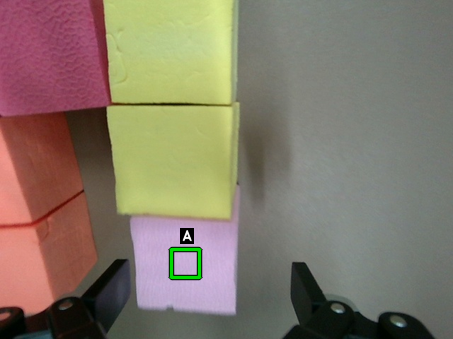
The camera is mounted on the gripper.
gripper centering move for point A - Left 16 millimetres, up 8 millimetres.
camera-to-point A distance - 164 millimetres.
